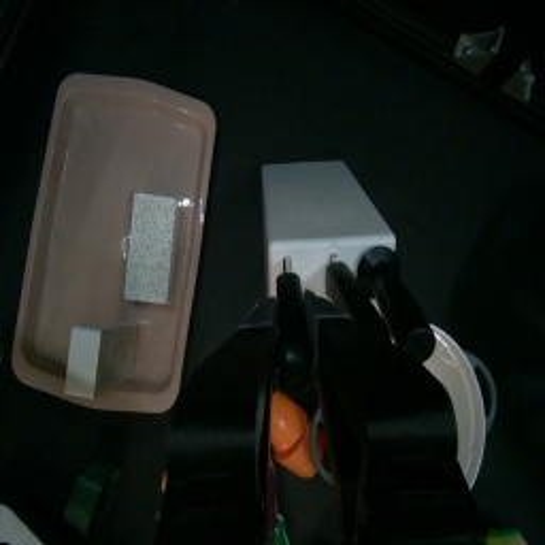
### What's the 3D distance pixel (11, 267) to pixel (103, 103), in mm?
~148 mm

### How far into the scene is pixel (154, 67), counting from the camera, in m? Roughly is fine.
Looks like 0.34 m.

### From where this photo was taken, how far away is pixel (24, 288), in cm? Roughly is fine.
The depth is 30 cm.

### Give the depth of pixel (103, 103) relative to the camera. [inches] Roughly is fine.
Depth: 13 in.

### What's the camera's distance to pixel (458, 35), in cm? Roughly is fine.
Its depth is about 32 cm.

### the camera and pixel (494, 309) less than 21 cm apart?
No.

